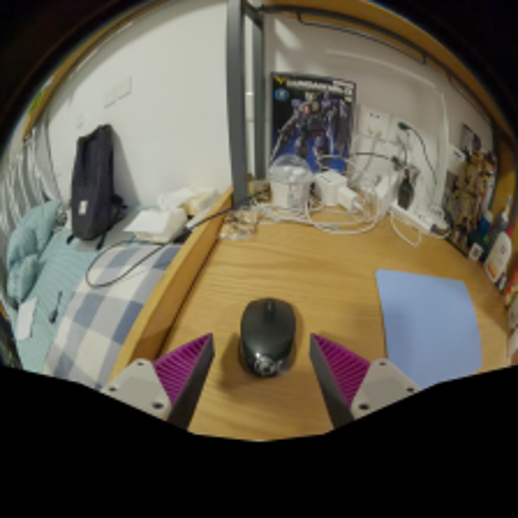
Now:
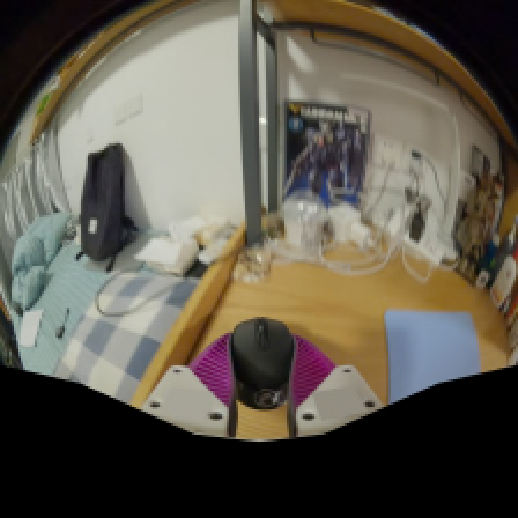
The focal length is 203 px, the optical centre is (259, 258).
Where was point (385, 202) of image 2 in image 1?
[372, 169]
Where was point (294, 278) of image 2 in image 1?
[281, 237]
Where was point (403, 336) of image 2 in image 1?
[396, 295]
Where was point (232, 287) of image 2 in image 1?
[219, 246]
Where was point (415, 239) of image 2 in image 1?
[403, 206]
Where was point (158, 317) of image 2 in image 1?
[145, 282]
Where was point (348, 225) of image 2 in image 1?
[334, 189]
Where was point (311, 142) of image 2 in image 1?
[296, 111]
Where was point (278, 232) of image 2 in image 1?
[265, 196]
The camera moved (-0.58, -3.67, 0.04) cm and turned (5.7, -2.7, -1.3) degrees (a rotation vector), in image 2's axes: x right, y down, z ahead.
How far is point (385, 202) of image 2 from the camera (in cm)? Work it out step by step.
Same point in image 1: (372, 169)
Lens distortion: too large to triangulate
Depth ≈ 47.6 cm
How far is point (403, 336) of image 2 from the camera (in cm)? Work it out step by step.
Same point in image 1: (396, 295)
Lens distortion: too large to triangulate
Depth ≈ 23.7 cm
